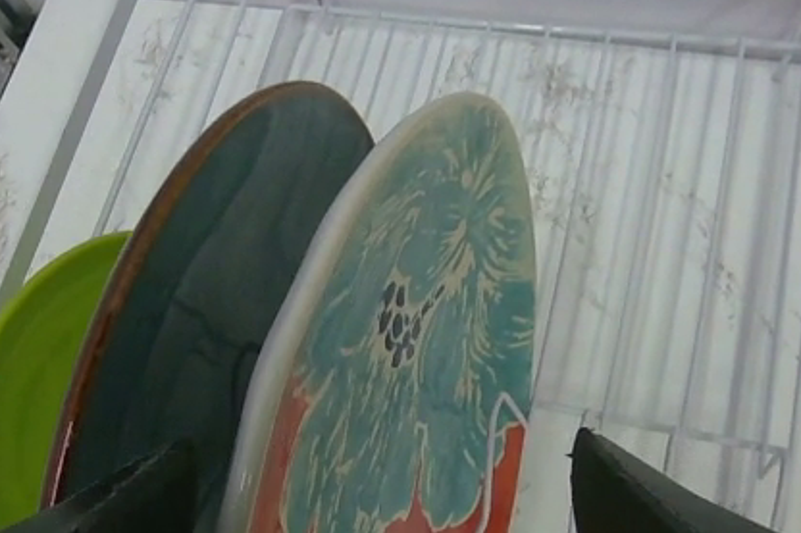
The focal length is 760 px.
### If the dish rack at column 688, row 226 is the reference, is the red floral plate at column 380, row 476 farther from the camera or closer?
closer

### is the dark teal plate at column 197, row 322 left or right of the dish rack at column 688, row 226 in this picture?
left

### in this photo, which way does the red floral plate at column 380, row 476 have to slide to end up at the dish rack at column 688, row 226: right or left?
right

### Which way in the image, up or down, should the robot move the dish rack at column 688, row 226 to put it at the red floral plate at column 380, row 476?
down

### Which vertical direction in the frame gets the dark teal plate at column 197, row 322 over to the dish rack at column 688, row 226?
up

